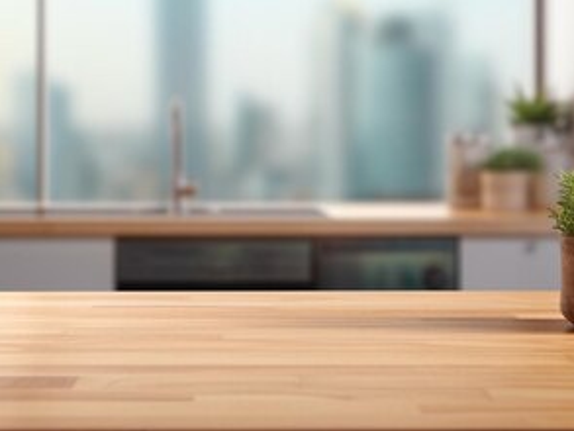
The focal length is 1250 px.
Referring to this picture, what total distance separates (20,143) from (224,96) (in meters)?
0.69

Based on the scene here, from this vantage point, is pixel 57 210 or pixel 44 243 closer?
pixel 44 243

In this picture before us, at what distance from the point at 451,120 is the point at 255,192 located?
70 cm

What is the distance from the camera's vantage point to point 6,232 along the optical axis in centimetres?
331

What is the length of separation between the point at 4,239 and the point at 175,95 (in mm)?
1002

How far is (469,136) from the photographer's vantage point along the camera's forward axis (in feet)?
13.0

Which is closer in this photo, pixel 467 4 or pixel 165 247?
pixel 165 247

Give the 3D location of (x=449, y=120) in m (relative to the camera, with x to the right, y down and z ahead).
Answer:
(0.55, -0.32, 4.23)

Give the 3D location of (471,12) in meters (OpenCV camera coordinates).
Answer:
(0.61, -0.68, 4.21)

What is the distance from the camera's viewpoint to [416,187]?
14.0ft

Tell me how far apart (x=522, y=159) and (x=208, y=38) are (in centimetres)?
109

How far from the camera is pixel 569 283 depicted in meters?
1.45

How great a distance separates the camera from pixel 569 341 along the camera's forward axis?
136 centimetres

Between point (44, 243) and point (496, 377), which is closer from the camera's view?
point (496, 377)

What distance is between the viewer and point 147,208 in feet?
13.4

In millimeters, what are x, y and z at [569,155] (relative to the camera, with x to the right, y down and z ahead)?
(856, -182, 3846)

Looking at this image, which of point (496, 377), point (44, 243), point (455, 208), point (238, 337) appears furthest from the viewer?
point (455, 208)

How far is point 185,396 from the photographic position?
3.46 feet

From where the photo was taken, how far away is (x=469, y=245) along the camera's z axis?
3410mm

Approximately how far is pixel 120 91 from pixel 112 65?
0.29 feet

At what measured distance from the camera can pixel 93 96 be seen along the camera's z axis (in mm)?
4102

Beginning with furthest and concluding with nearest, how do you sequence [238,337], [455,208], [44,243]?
[455,208] > [44,243] > [238,337]

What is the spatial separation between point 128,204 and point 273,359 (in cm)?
296
